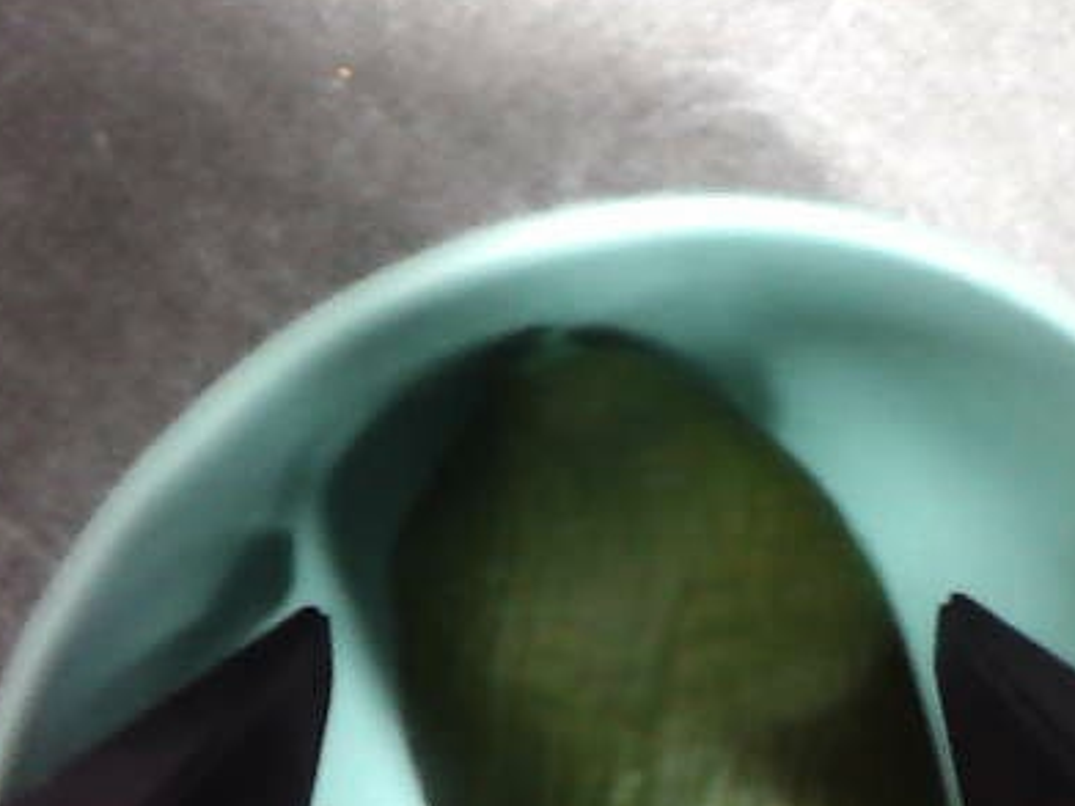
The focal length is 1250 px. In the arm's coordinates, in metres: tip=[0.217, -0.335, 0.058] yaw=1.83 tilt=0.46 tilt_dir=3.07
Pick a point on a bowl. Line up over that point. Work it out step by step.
Bowl: pixel (1032, 378)
Spot straight below the gripper: (649, 637)
Error right in the picture ≈ 0.037 m
Error up in the picture ≈ 0.024 m
Picture right, in the arm's axes = (cos(yaw), sin(yaw)) = (cos(1.83), sin(1.83)) = (-0.256, 0.967)
Picture up, in the arm's axes = (-sin(yaw), cos(yaw)) = (-0.967, -0.256)
Move = error right × picture right + error up × picture up = 0.037 × (-0.256, 0.967) + 0.024 × (-0.967, -0.256) = (-0.033, 0.030) m
Target = tip + move = (0.217, -0.335) + (-0.033, 0.030) = (0.184, -0.305) m
Distance to move = √((-0.033)² + 0.030²) = 0.045 m
Lined up before the move (within 0.02 m)? 0.045 ≥ 0.02, so no
